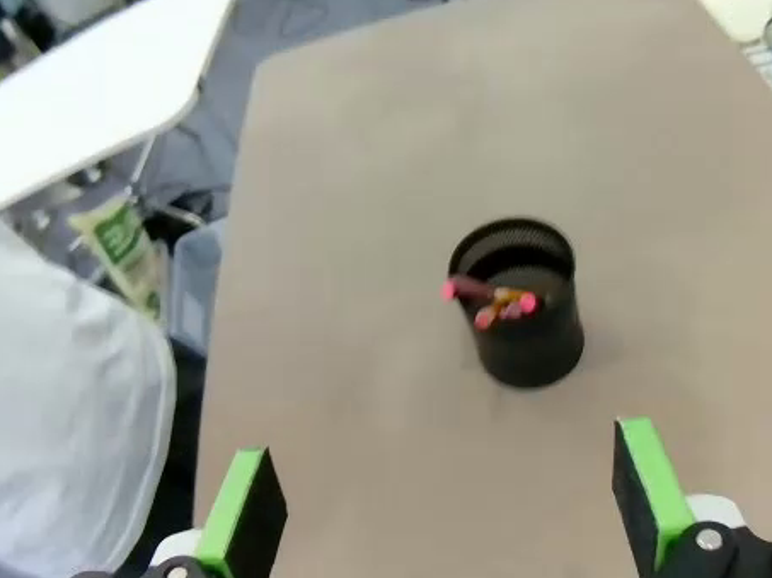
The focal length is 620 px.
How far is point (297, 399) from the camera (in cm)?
49.1
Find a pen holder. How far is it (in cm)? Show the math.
Location: (522, 254)
Edge pixels: (497, 222), (550, 383)
Span in pixels = √((550 - 497)² + (383 - 222)²) = 169 px
Physical span ≈ 12.1 cm
Depth = focal length · physical span / span in pixels = 620 · 12.1 / 169 = 44.4 cm
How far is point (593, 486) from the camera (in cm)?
39.1
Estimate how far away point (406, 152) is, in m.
0.633
